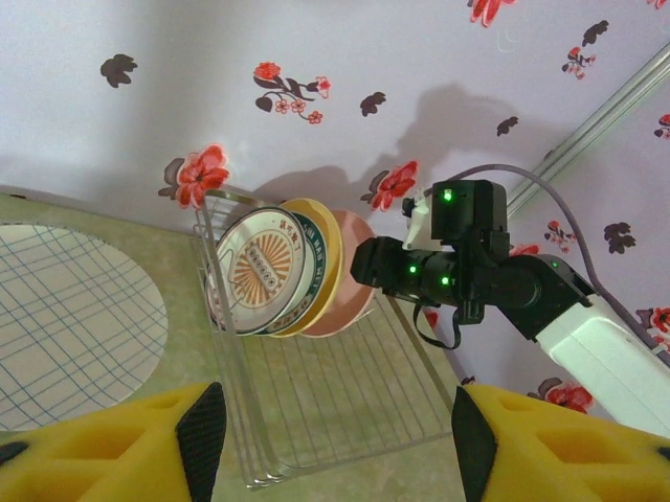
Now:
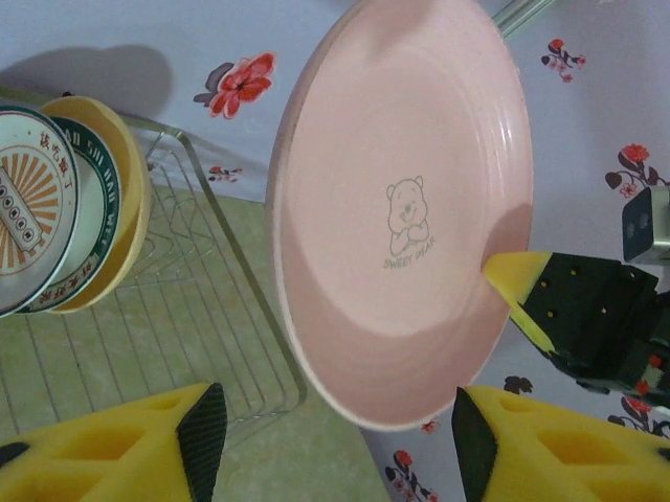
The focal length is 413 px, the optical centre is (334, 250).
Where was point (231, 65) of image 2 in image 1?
[387, 172]
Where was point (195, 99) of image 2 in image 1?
[361, 198]
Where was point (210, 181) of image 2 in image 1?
hidden
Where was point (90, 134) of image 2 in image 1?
[306, 219]
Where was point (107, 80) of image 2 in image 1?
[308, 190]
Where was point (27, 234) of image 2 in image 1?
[271, 282]
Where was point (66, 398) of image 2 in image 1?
[283, 405]
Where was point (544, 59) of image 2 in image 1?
[659, 127]
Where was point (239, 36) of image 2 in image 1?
[393, 151]
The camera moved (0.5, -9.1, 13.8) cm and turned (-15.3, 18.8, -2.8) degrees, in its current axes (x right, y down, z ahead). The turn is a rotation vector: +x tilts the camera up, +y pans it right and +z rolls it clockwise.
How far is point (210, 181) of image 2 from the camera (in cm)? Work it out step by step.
Same point in image 1: hidden, so can't triangulate
Depth: about 70.0 cm
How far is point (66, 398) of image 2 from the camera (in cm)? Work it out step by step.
Same point in image 1: (283, 405)
Lens distortion: small
Without the rotation = (283, 405) rotated by (15.3, -18.8, 2.8) degrees = (136, 290)
Parallax in y = 290 - 398 = -108 px
Pixels from centre = 290 - 250 = 40 px
Depth = (focal length * move down - pixels from centre * move ahead) / parallax = (413 * (-9.1) - 40 * 13.8) / (-108) = (-3758.3 - 552) / (-108) = -4310.3 / (-108) = 39.9 cm
